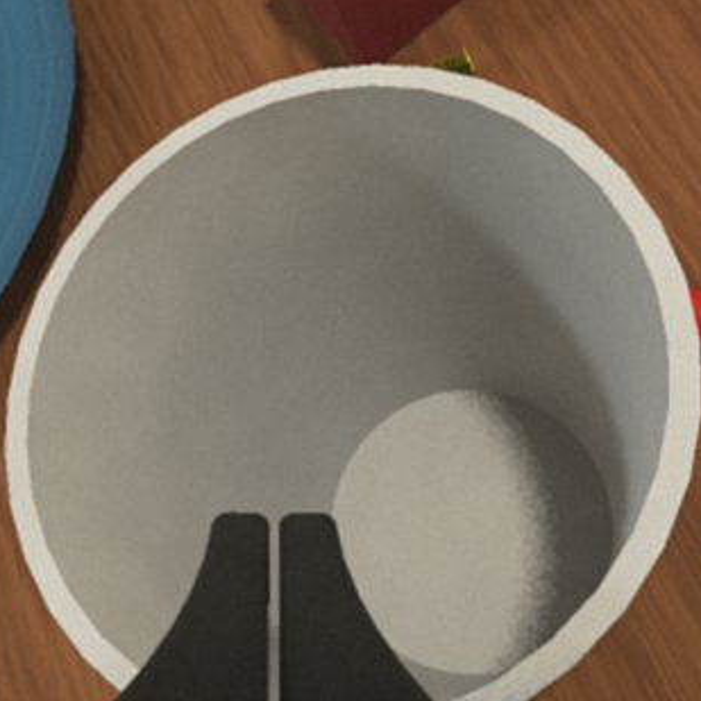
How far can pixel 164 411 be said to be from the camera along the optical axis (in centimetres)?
16.6

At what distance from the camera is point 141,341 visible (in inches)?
6.24

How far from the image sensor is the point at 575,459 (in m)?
0.207

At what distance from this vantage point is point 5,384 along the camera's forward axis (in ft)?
0.830

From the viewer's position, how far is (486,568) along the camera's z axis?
205 millimetres

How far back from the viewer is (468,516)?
209 mm

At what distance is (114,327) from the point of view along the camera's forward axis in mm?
153

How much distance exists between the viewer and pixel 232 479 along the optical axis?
18.3 cm

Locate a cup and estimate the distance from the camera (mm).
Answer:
(364,377), 206 mm
